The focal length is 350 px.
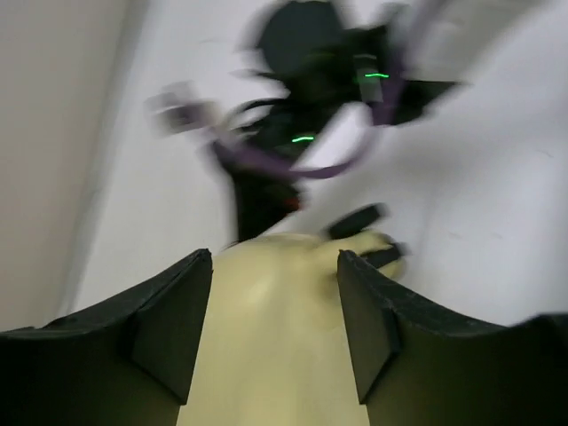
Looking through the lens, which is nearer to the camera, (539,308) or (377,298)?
(377,298)

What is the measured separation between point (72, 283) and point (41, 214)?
12.7 cm

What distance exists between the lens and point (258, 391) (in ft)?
0.794

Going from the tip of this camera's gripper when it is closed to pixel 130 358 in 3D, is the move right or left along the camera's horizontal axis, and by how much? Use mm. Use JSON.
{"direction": "left", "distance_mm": 28}

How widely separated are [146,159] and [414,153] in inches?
16.09

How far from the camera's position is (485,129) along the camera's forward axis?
16.67 inches

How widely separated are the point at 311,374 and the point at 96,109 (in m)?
0.582

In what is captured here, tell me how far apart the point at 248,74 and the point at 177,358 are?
492 millimetres

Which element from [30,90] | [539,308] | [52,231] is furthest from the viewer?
[52,231]

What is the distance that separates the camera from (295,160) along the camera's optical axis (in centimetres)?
32.9

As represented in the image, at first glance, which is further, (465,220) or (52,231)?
(52,231)

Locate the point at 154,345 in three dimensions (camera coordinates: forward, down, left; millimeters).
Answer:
(89, 33, 34)

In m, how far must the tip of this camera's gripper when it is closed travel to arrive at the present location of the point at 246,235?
0.233

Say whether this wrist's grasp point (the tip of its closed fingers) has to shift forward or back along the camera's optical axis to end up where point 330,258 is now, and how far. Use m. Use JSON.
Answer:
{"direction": "forward", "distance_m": 0.095}

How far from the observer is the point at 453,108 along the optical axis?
0.436 meters

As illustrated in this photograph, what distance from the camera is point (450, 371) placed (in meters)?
0.051

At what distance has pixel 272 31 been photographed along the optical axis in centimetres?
24.1

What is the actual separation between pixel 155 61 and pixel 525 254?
1.996 ft

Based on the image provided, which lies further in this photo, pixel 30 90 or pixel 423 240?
pixel 30 90

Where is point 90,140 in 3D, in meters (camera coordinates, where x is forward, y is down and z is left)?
(0.599, -0.135, 0.342)

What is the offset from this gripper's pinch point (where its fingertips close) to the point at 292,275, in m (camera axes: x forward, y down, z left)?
(0.100, 0.025, -0.010)

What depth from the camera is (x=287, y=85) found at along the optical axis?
0.249 metres

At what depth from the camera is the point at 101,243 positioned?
0.574 metres

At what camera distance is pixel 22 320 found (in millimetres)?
554

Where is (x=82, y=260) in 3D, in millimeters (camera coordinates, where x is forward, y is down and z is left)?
(583, 72, 346)

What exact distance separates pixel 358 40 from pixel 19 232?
54.9 cm

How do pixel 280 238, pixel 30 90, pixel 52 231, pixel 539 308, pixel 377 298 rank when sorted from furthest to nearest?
1. pixel 52 231
2. pixel 30 90
3. pixel 539 308
4. pixel 280 238
5. pixel 377 298
